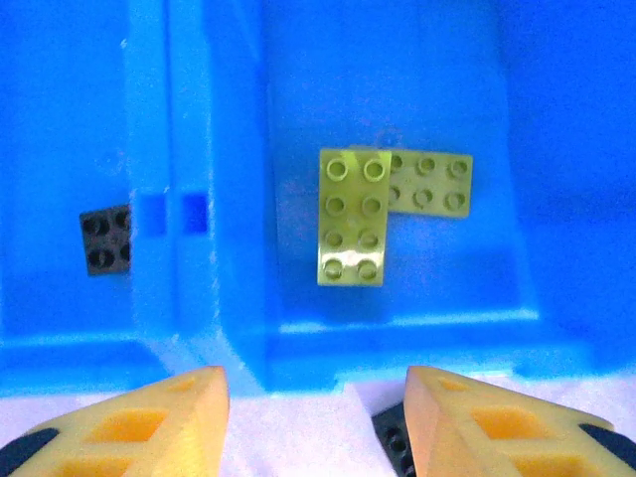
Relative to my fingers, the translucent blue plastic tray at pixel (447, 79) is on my right.
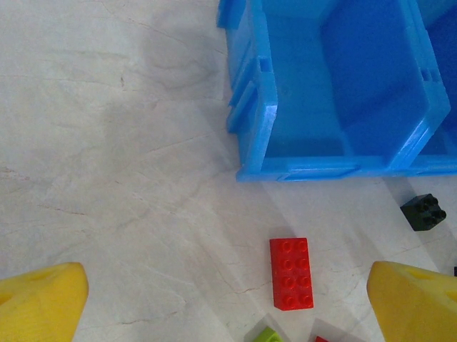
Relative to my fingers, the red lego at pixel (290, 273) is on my right.
